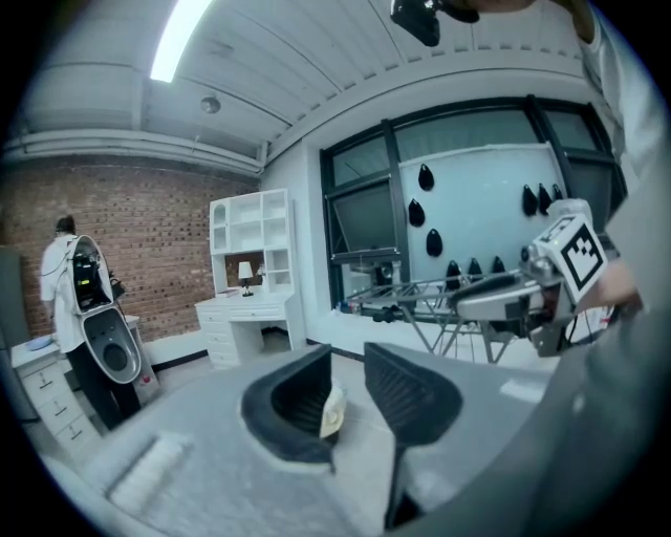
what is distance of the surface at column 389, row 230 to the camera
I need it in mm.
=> 1668 mm.
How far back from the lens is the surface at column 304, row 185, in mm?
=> 1670 mm.
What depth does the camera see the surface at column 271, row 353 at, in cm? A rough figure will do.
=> 161 cm.
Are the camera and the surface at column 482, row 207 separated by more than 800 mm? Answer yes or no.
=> Yes.
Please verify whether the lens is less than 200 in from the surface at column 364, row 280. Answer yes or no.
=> Yes.
